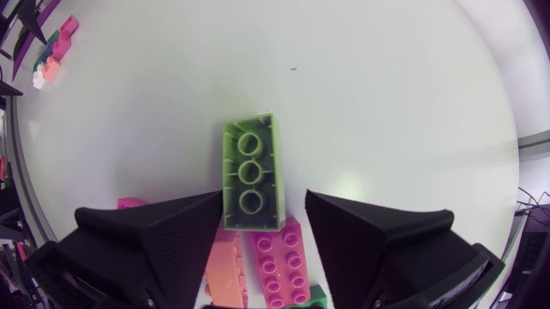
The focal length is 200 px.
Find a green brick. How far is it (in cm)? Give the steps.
Location: (251, 172)
Endpoints: (251, 118), (254, 231)
Size in the image = √((254 - 251)² + (231 - 118)²) = 113 px
Real size ≈ 6.5 cm
Depth = focal length · real size / size in the image = 200 · 6.5 / 113 = 11.5 cm
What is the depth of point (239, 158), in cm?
11.4
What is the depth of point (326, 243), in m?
0.081
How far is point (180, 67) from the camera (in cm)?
14.2
